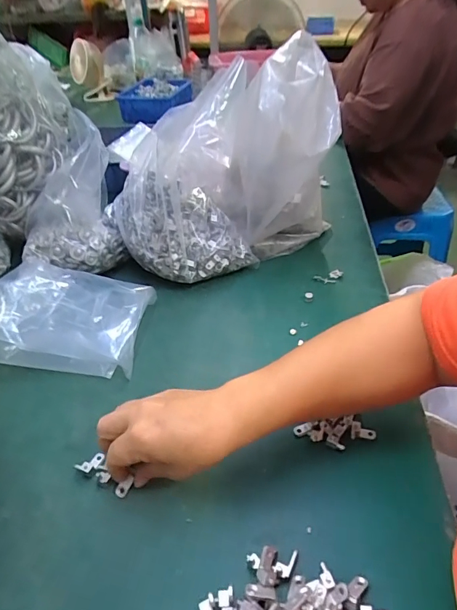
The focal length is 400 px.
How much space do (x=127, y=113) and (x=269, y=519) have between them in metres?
1.251

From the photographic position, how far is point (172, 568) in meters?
0.304

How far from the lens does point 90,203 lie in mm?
582

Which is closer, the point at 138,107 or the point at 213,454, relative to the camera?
the point at 213,454

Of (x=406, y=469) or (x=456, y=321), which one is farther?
(x=406, y=469)

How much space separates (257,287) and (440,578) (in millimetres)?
362

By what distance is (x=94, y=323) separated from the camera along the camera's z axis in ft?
1.545

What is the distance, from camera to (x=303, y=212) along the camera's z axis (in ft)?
1.920

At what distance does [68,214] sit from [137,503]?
1.362ft

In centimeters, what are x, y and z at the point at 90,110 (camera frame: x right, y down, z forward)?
(-51.7, -72.6, 149.7)

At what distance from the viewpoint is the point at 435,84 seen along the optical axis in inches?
32.10

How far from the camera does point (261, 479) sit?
13.92 inches

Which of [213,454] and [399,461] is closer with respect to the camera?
[213,454]

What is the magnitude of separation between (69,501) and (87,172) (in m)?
0.419

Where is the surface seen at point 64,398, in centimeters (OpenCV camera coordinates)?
(-17.8, 10.2, 43.5)

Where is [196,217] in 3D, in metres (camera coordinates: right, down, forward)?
(-0.046, -0.124, 0.572)

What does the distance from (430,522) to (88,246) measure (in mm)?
510

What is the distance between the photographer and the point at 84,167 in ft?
1.819

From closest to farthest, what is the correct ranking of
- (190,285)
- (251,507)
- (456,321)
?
(456,321) → (251,507) → (190,285)

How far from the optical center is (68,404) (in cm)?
43.0

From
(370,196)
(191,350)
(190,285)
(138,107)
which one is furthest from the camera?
(138,107)

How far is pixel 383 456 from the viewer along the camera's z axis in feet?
1.199

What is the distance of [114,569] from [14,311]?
0.325m
